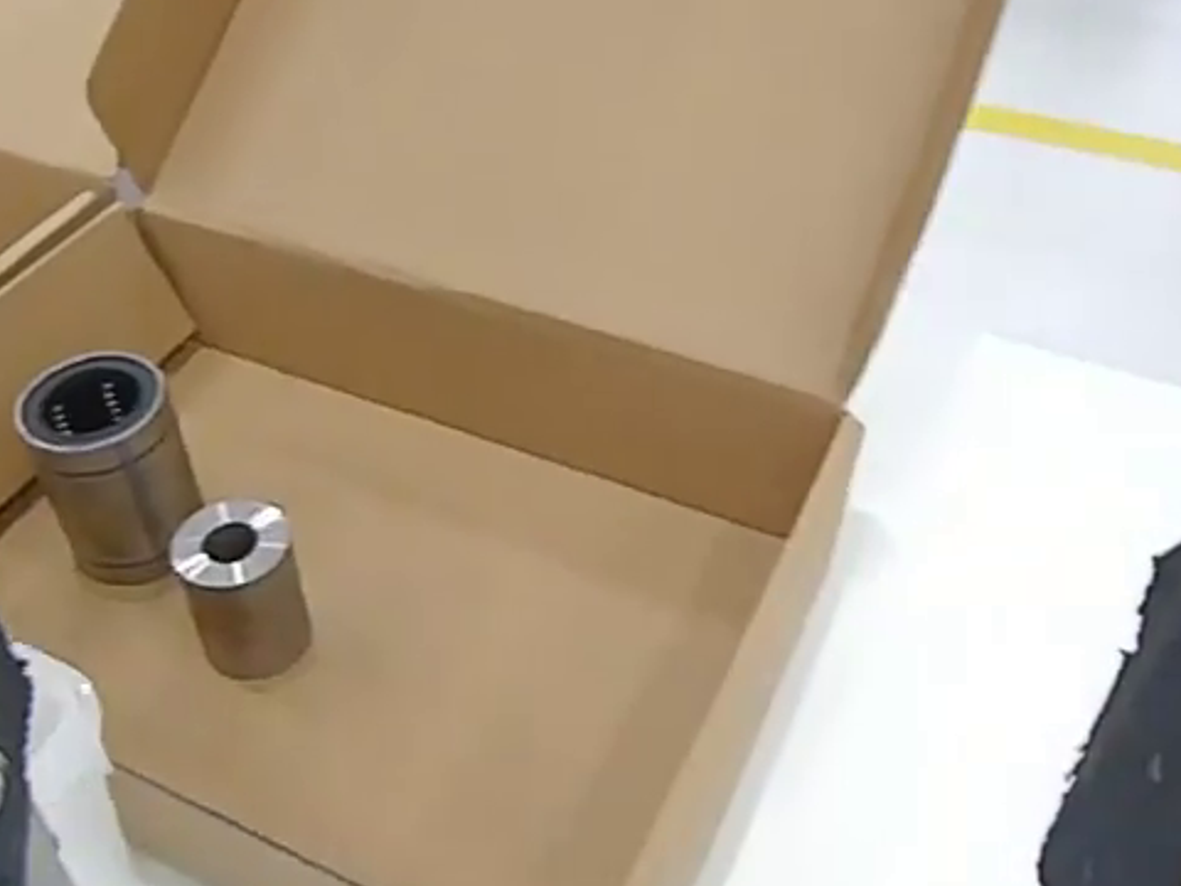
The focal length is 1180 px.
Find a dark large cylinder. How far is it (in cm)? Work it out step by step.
Position in the image: (102, 468)
Edges: (71, 360), (165, 575)
Size in the image = √((165 - 71)² + (575 - 360)²) = 235 px
Physical size ≈ 8.3 cm
Distance = focal length · physical size / size in the image = 1180 · 8.3 / 235 = 41.7 cm
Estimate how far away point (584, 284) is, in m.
0.429
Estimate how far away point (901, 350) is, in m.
0.518
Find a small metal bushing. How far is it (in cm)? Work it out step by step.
Position in the image: (242, 582)
Edges: (220, 504), (259, 679)
Size in the image = √((259 - 220)² + (679 - 504)²) = 179 px
Physical size ≈ 6.1 cm
Distance = focal length · physical size / size in the image = 1180 · 6.1 / 179 = 40.2 cm
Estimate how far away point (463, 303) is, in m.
0.444
